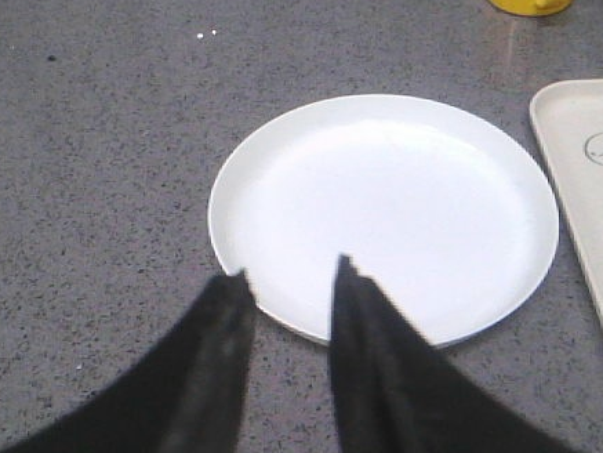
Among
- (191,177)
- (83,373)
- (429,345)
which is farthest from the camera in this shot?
(191,177)

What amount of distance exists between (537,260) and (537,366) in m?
0.054

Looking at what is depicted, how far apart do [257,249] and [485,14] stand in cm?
28.4

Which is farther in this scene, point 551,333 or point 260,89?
point 260,89

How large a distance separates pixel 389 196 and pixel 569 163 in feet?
0.356

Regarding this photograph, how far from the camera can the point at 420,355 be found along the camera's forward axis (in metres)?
0.091

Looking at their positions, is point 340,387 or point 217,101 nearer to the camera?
point 340,387

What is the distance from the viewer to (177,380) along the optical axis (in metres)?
0.082

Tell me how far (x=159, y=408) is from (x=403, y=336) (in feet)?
0.119

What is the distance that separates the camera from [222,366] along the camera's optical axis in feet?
0.297

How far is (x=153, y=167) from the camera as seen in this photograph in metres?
0.425

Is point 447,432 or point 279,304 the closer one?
point 447,432

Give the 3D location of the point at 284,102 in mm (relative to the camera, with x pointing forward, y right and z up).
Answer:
(462, -11, 85)

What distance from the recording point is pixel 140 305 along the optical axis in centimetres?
35.3

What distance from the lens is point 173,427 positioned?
7.2 cm

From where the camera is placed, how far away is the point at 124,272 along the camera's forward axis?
36.9 cm

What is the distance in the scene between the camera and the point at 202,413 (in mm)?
78

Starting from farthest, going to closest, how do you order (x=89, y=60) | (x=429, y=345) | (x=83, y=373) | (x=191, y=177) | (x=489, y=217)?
1. (x=89, y=60)
2. (x=191, y=177)
3. (x=489, y=217)
4. (x=83, y=373)
5. (x=429, y=345)

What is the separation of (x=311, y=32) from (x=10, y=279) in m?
0.285

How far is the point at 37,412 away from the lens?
317 mm

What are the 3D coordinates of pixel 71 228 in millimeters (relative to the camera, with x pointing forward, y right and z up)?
(392, -133, -1)

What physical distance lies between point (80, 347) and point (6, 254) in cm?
8.4

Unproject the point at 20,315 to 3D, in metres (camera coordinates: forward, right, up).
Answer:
(0.353, -0.144, -0.045)
